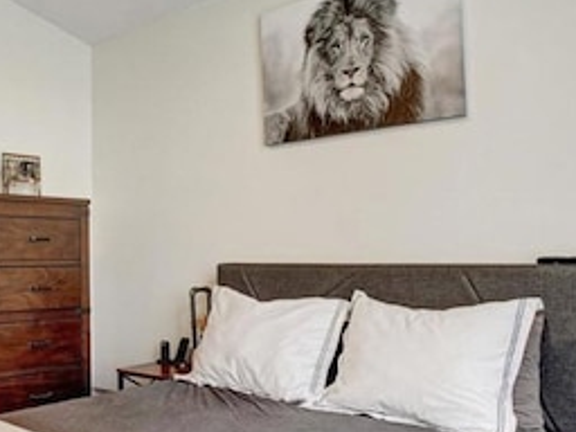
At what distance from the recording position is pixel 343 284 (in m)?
2.76

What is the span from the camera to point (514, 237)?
2.50 m

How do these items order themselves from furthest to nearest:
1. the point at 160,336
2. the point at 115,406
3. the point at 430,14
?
the point at 160,336 → the point at 430,14 → the point at 115,406

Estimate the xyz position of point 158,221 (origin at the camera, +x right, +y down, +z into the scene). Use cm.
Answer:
(-73, 4, 366)

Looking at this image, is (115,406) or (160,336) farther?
(160,336)

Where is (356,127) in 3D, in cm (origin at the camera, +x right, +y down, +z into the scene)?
(27, -36, 290)

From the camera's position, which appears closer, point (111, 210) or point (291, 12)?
point (291, 12)

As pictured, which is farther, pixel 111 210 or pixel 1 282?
pixel 111 210

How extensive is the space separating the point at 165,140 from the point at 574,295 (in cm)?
221

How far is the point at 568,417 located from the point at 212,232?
1.84 meters

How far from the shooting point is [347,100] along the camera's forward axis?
9.58ft

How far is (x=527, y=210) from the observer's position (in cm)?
249

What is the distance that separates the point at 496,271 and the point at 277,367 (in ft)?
2.72

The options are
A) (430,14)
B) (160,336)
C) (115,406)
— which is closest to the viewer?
(115,406)

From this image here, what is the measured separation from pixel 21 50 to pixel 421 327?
280 cm

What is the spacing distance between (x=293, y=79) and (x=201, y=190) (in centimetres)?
77

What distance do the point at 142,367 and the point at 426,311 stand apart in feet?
5.32

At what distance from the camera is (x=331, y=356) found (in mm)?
2451

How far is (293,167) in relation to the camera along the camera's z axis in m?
3.10

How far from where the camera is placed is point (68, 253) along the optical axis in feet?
11.4

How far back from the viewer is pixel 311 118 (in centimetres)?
302

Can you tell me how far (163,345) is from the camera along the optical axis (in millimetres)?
3315

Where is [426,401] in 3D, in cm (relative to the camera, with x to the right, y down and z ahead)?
(41, 57, 205)
